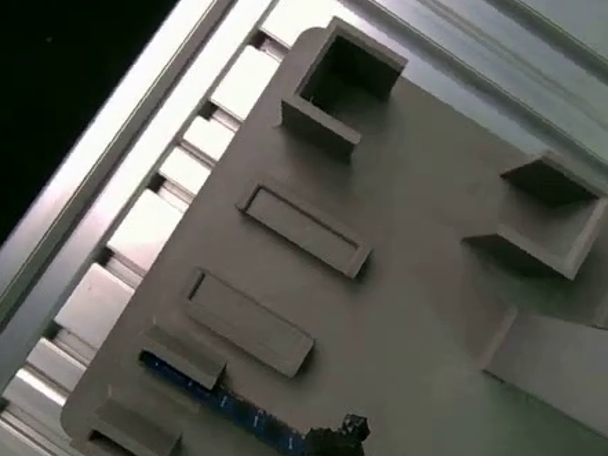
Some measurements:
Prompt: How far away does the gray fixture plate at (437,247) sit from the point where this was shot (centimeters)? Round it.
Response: 24 cm

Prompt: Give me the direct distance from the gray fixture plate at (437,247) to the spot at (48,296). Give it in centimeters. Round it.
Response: 17 cm

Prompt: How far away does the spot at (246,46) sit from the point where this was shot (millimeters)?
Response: 246 mm

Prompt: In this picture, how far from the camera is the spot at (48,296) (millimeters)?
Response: 238 mm

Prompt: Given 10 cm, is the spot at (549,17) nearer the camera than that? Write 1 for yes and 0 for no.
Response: 0

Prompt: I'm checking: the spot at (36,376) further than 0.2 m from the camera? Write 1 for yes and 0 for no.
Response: 1

